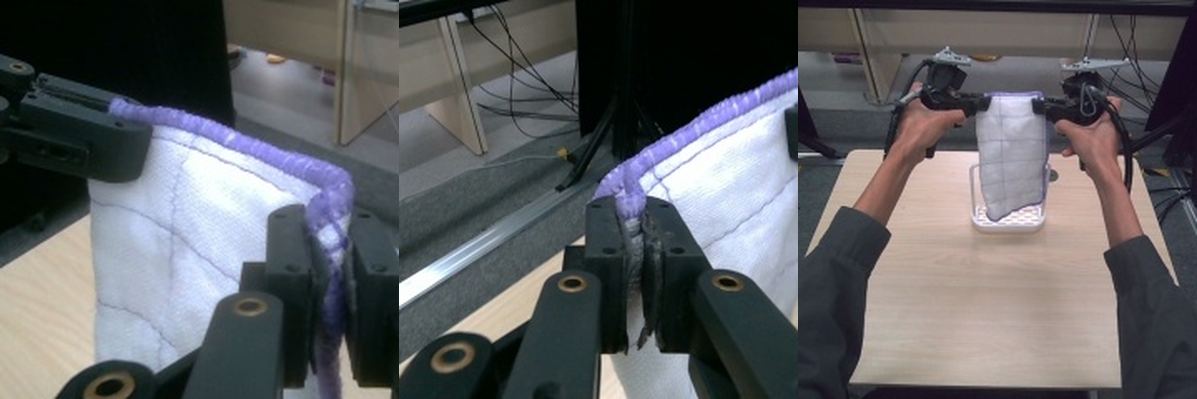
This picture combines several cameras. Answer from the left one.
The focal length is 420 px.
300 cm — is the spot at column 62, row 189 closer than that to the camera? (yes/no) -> yes
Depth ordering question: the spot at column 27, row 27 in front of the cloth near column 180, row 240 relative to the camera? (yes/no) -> no
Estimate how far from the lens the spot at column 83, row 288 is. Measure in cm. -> Depth: 53.2 cm.
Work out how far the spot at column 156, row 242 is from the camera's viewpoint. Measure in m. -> Estimated at 0.143 m.
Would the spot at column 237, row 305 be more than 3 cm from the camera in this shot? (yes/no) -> yes
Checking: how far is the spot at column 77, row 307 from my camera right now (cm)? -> The depth is 51.1 cm.
